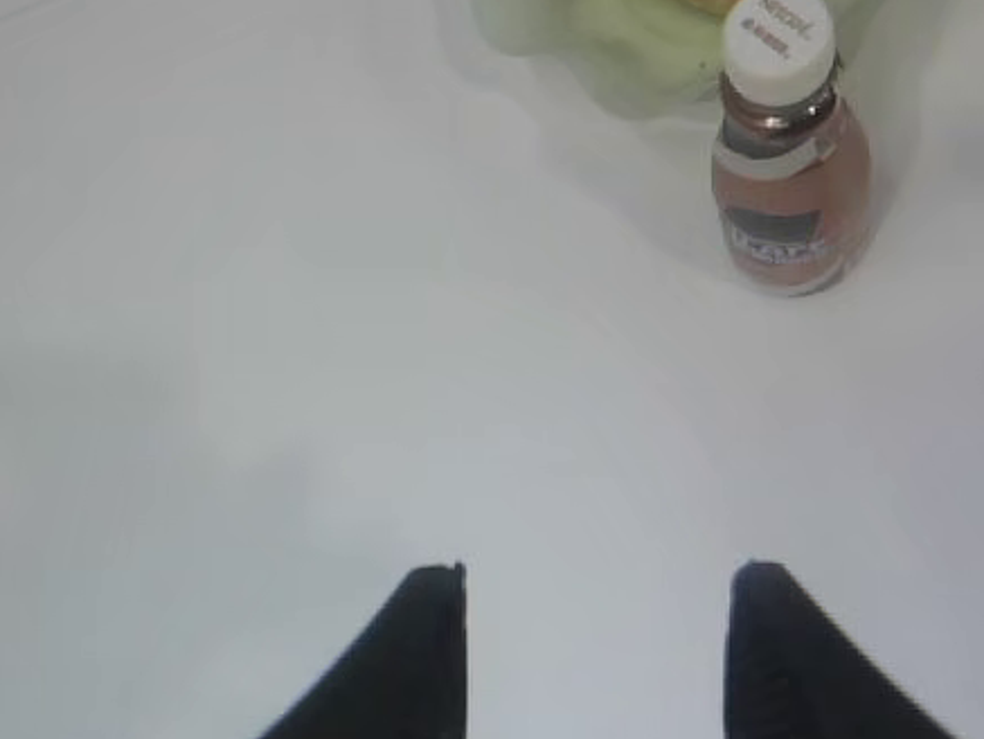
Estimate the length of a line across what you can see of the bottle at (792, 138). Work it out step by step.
Real size ≈ 5.1 cm
Edges: (717, 138), (865, 138)
Apparent size = 865 − 717 = 148 px
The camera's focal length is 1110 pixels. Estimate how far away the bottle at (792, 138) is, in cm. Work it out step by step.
Depth = focal length × real size ÷ apparent size = 1110 × 5.1 ÷ 148 = 38.2 cm
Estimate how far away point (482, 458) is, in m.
0.476
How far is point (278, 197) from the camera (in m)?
0.537
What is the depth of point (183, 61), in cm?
57.2
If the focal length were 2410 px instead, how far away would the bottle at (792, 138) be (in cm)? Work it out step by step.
Depth = focal length × real size ÷ apparent size = 2410 × 5.1 ÷ 148 = 83.0 cm
